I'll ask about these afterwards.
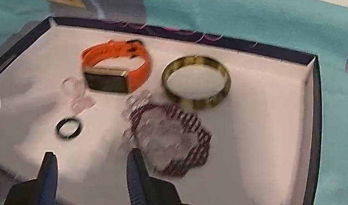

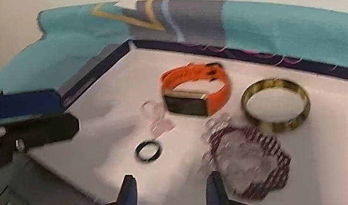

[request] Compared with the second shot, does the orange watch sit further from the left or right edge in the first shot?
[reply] right
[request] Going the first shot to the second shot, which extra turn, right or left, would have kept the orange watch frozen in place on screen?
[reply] right
